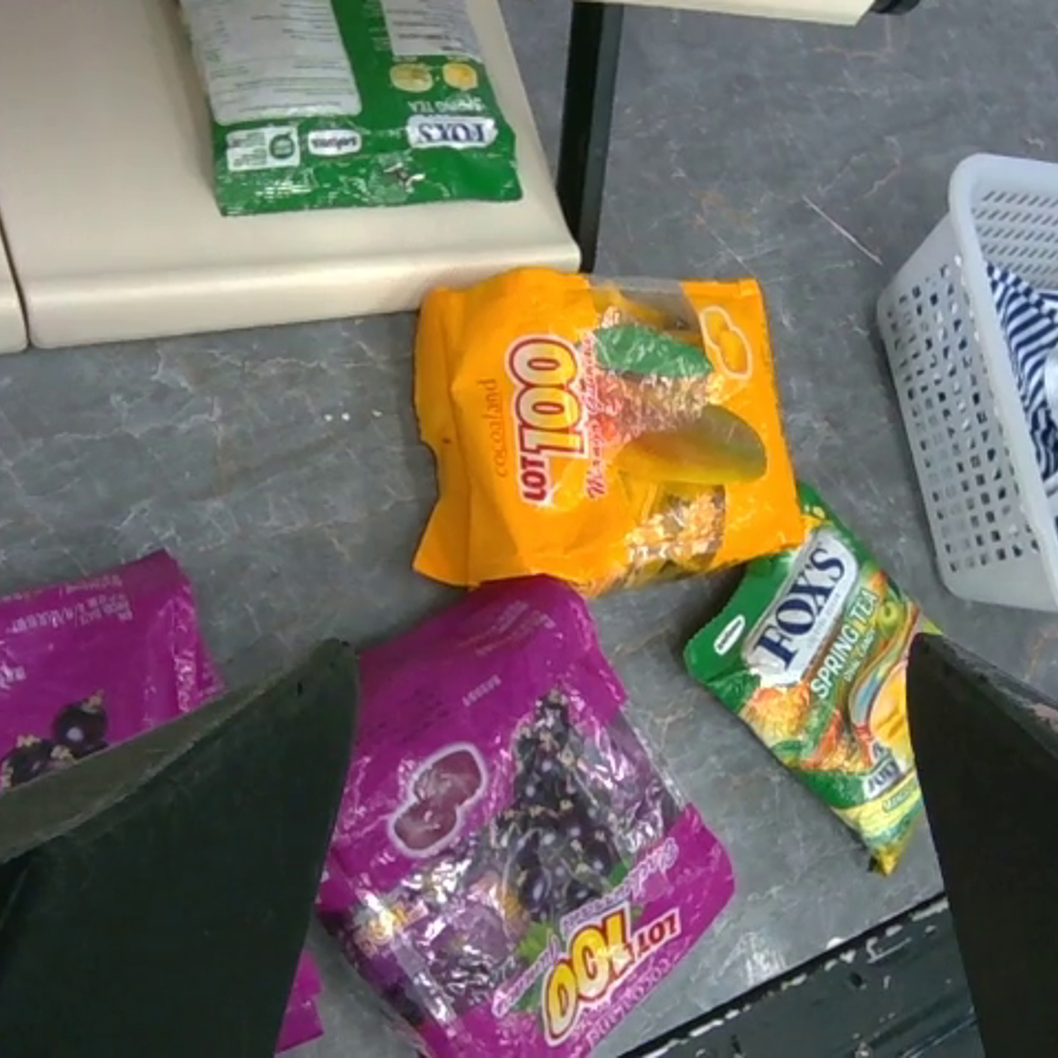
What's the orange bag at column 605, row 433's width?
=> 15.9 cm
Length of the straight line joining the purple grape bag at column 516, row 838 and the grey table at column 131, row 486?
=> 19.4 cm
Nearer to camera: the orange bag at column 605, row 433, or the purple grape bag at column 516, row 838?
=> the purple grape bag
